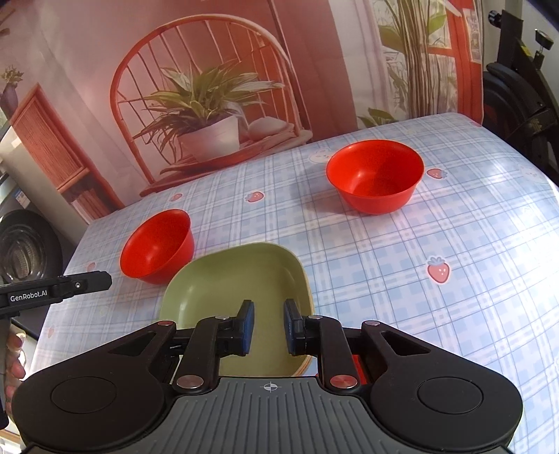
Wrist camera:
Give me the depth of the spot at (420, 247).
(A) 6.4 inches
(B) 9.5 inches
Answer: B
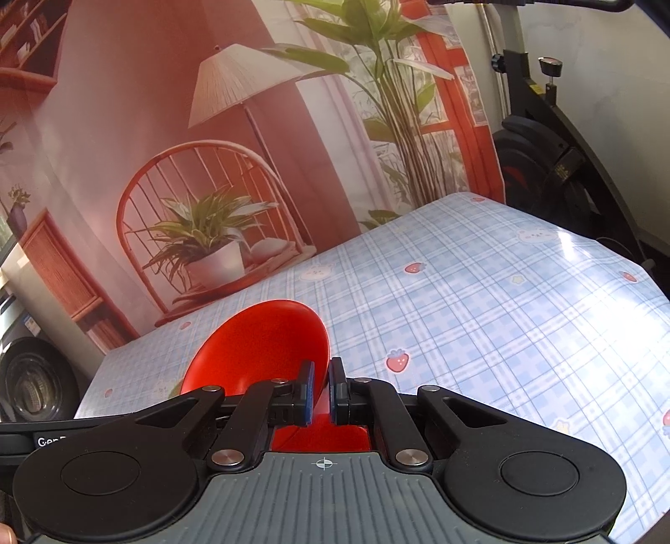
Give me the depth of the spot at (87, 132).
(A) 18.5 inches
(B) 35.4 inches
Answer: A
